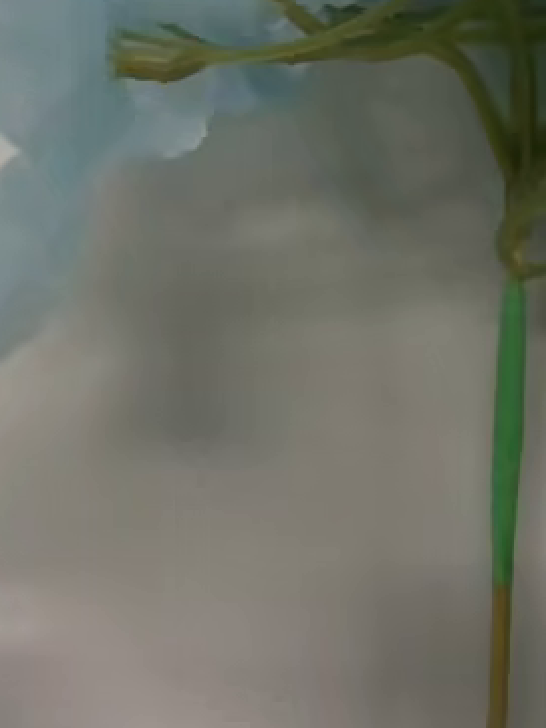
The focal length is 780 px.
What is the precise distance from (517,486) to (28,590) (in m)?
0.083

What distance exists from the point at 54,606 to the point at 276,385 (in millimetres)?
51

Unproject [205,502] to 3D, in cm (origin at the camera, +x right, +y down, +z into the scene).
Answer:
(-1.1, 2.3, 13.3)

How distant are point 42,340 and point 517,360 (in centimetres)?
8.0

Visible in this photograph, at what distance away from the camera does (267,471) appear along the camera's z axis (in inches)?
5.26

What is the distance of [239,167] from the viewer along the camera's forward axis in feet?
0.435

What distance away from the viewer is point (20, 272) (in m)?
0.090

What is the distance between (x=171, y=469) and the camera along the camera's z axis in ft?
0.436

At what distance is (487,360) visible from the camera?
0.441ft

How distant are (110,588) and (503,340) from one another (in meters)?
0.078

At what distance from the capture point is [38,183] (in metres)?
0.086

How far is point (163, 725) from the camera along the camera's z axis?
13.4 cm

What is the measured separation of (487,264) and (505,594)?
2.16 inches

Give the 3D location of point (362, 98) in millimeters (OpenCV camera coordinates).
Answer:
(16, -47, 133)

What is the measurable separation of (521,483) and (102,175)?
88 millimetres

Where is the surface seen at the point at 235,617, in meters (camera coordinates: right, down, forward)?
(-0.006, 0.041, 0.134)

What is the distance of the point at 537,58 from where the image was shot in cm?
13.3

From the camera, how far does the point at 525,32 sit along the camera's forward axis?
132 mm
